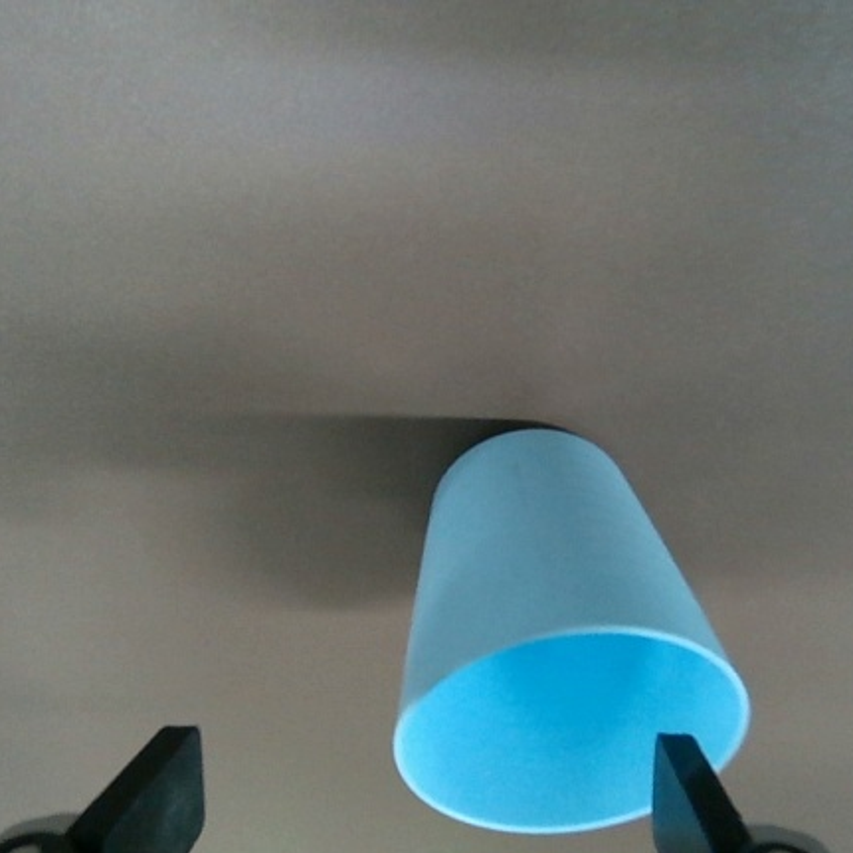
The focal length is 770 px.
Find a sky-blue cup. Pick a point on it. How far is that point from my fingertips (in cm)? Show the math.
Where the fingertips would meet: pixel (429, 773), depth ≈ 16.4 cm
Sky-blue cup: pixel (507, 711), depth ≈ 20.8 cm
Ahead = object depth - fingertip depth = 20.8 - 16.4 = 4.4 cm
Right of the fingertips ≈ 1.9 cm
Down from the fingertips ≈ 0.0 cm
Straight-line distance = √(ahead² + right² + down²) = √(4.4² + 1.9² + 0.0²) = 4.8 cm
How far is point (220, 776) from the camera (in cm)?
31.0
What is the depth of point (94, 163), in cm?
16.3
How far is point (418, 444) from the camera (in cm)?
21.5
